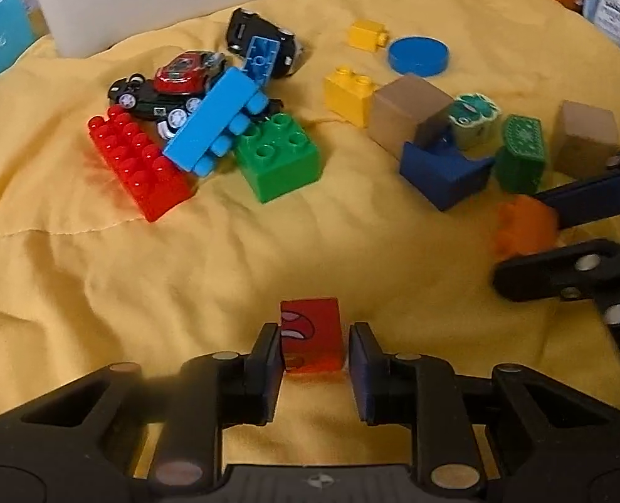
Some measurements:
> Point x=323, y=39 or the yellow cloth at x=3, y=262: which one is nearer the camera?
the yellow cloth at x=3, y=262
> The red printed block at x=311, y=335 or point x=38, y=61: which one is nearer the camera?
the red printed block at x=311, y=335
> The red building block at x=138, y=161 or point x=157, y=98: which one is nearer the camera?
the red building block at x=138, y=161
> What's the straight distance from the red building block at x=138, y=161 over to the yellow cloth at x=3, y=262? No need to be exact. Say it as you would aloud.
eight centimetres
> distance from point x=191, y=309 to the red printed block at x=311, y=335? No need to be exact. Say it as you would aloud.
five centimetres
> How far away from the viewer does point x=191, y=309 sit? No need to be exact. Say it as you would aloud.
eighteen centimetres
